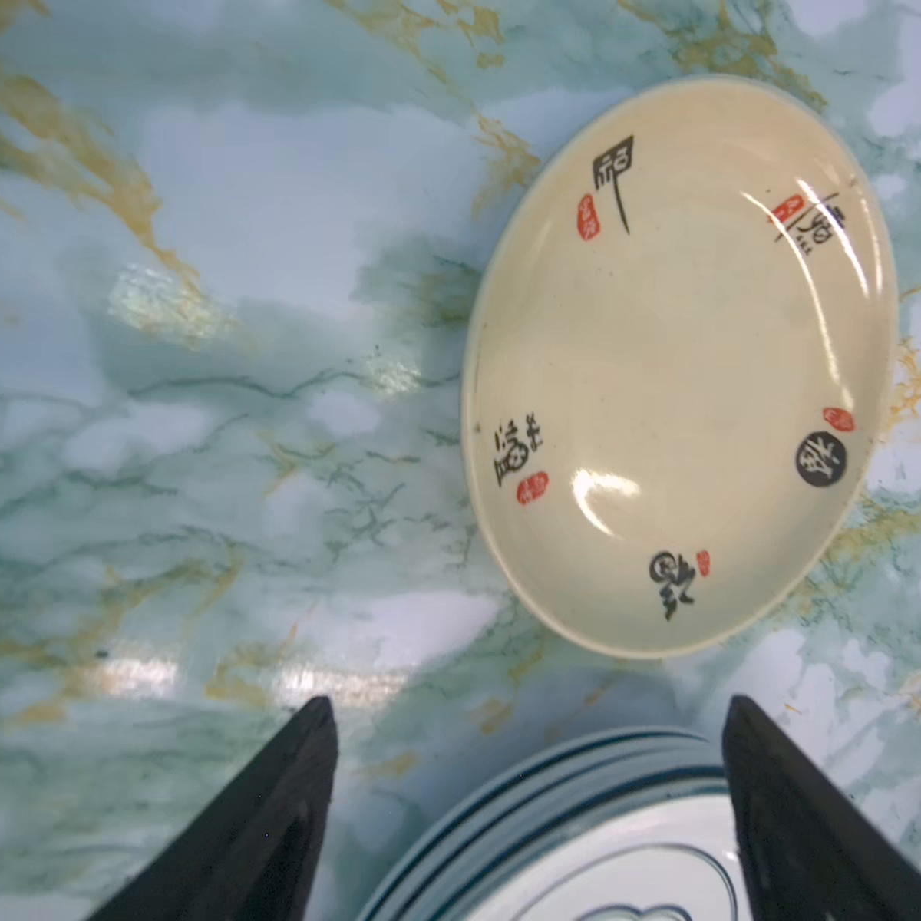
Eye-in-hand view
Q1. What would it take, sideways and vertically, for the arm to point at the cream plate at x=675, y=367 in millimeters? Use a full sentence.
A1. The planar move that aligns the end effector with the cream plate at x=675, y=367 is 52mm right and 29mm up.

Q2. In the direction the gripper is pointing, how far off is the cream plate at x=675, y=367 in millimeters? Use a full sentence.
A2. The gripper's remaining advance to be level with the cream plate at x=675, y=367 is 100mm.

